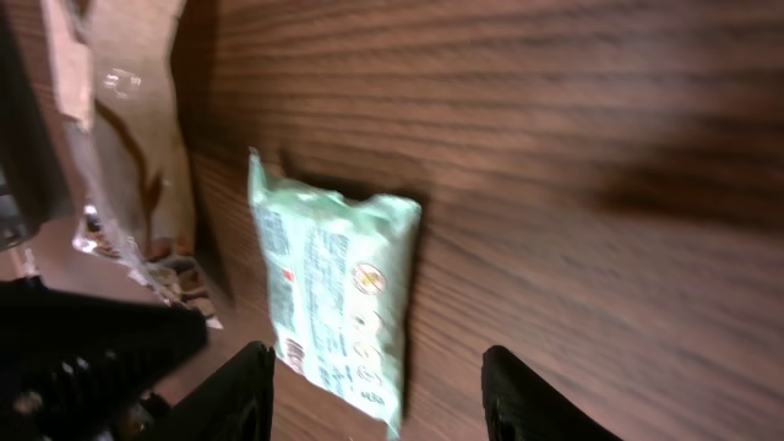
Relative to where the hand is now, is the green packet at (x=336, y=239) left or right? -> left
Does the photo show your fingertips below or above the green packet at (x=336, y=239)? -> below
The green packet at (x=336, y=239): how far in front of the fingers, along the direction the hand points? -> 5.8 cm
